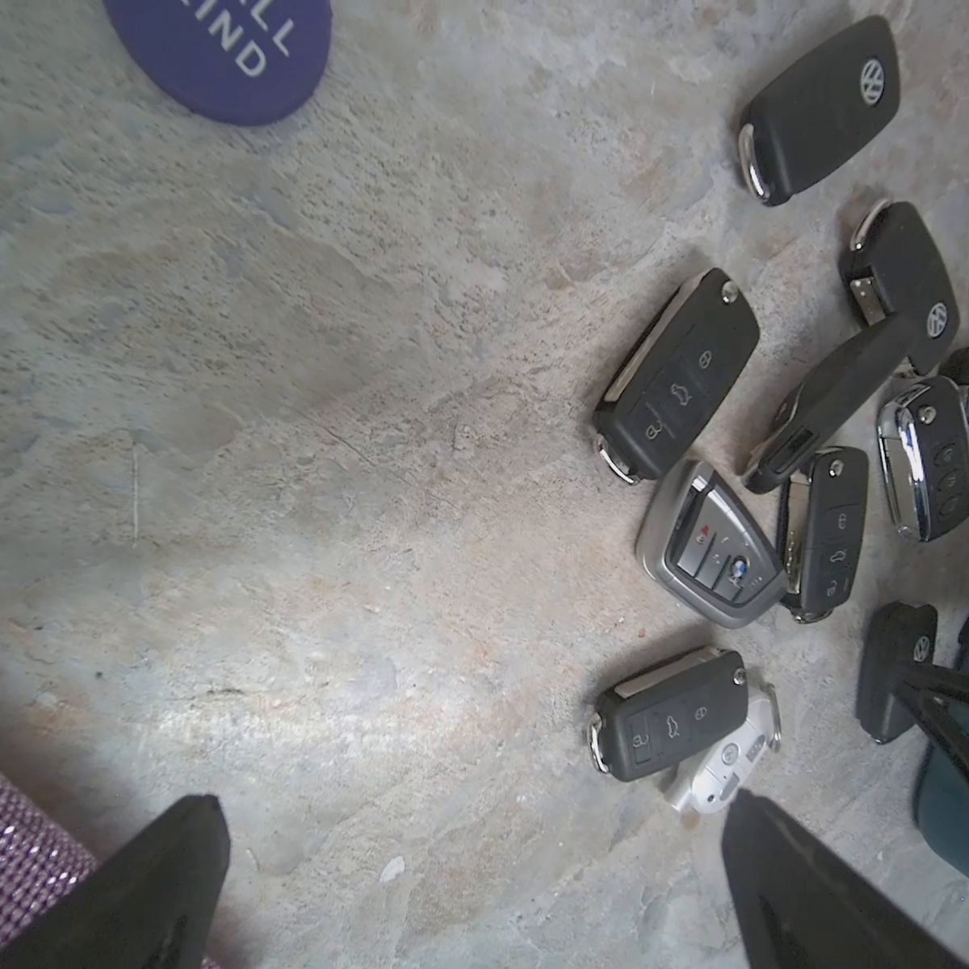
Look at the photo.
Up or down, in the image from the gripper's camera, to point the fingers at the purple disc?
up
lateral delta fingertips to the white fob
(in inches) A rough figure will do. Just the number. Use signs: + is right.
4
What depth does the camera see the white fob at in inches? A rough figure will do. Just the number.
9
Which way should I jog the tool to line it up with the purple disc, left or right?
left
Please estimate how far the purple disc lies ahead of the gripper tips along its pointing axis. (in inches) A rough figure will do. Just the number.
3
